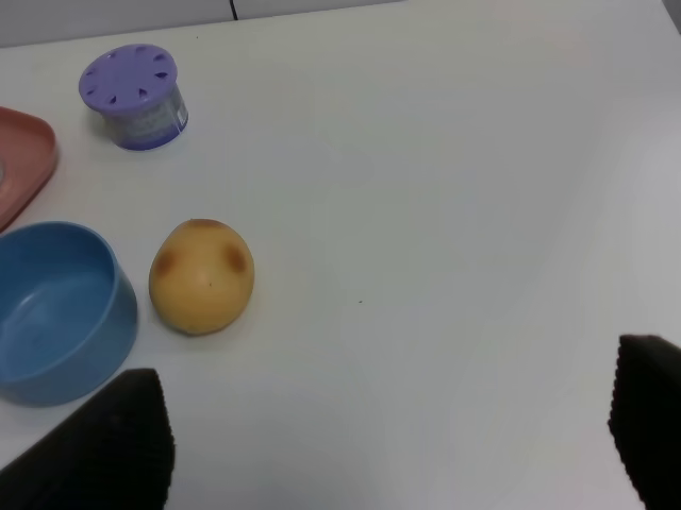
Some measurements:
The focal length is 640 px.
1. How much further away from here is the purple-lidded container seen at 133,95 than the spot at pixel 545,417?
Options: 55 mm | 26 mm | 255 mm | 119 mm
119 mm
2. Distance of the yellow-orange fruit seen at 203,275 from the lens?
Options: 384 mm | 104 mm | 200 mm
384 mm
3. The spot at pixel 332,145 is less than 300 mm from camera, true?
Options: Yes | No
No
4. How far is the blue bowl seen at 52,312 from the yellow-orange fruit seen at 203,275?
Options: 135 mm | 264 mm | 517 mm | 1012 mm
135 mm
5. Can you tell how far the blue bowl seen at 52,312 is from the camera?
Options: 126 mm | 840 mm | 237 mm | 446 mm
446 mm
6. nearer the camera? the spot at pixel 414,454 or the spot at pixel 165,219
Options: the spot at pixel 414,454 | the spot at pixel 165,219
the spot at pixel 414,454
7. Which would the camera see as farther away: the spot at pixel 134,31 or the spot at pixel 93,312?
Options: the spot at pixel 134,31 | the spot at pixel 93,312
the spot at pixel 134,31
